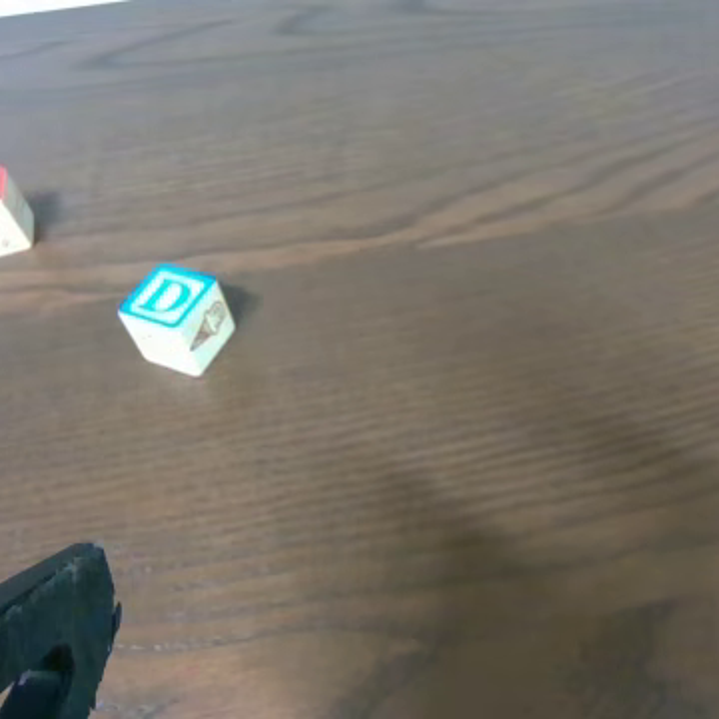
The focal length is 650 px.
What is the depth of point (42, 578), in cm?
8.3
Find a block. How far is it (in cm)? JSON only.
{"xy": [176, 318], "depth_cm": 25.2}
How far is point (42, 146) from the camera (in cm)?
38.7
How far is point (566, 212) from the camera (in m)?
0.33
